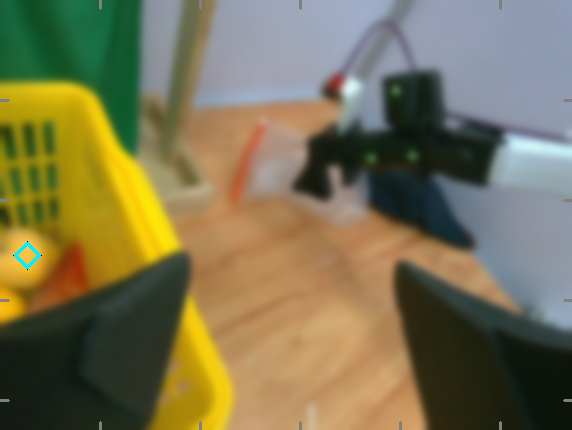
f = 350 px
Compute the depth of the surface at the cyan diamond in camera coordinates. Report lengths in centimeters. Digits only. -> 36.2
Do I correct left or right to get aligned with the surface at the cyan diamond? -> left
